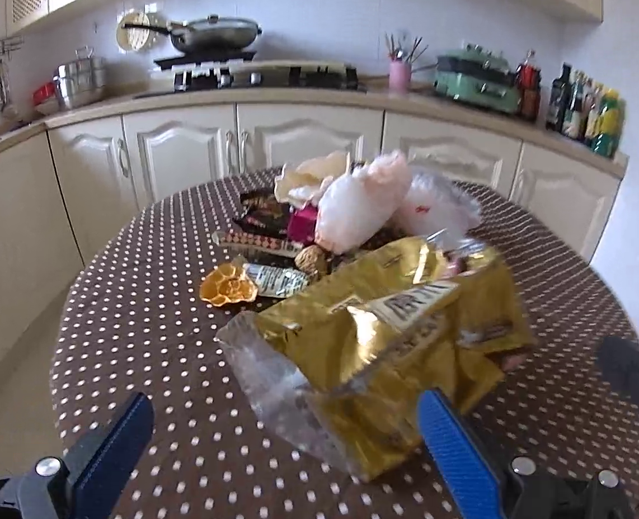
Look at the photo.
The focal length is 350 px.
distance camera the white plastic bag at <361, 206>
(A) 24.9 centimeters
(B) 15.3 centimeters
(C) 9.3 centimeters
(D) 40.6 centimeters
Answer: (A)
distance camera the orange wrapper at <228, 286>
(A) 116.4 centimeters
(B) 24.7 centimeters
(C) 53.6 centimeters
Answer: (B)
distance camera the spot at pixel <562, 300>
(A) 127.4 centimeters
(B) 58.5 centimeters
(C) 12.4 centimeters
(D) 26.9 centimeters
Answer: (D)
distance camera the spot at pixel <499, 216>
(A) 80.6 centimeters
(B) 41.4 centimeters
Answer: (B)
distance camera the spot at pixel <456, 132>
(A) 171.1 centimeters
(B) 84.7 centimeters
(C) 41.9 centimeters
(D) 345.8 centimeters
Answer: (B)
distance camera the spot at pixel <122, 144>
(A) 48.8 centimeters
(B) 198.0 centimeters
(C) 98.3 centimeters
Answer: (C)
